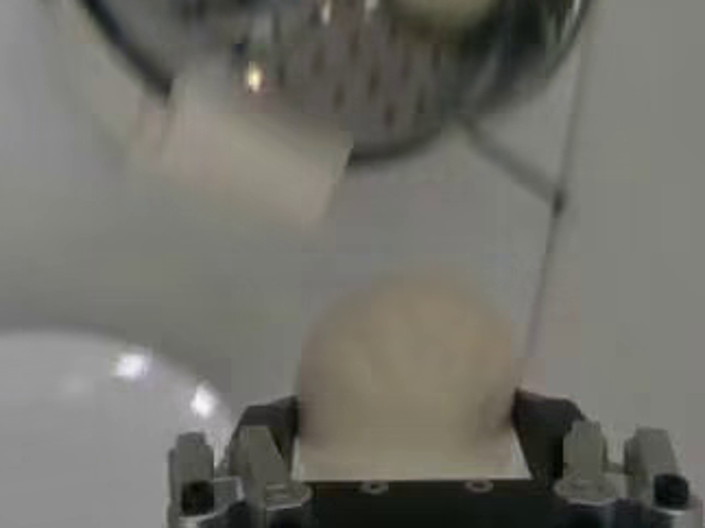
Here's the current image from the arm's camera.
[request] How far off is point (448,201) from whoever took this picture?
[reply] The camera is 60.0 centimeters from point (448,201).
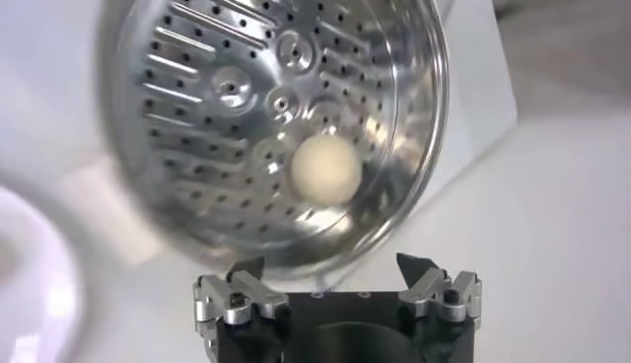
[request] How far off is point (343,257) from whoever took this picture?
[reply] The camera is 30.8 centimeters from point (343,257).
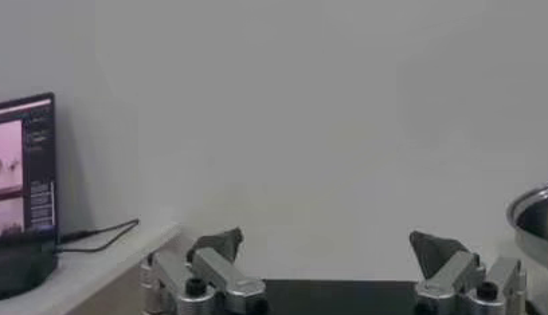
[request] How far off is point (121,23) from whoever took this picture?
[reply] The camera is 75.2 centimeters from point (121,23).
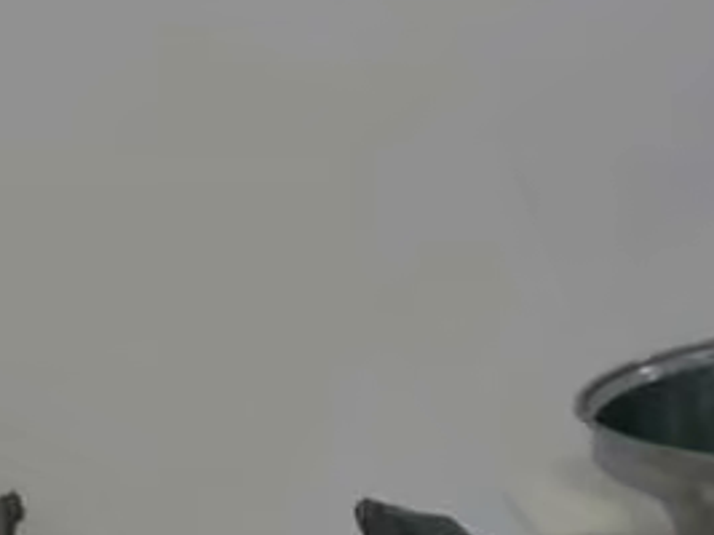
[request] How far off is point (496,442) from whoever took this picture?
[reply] The camera is 70.2 centimeters from point (496,442).
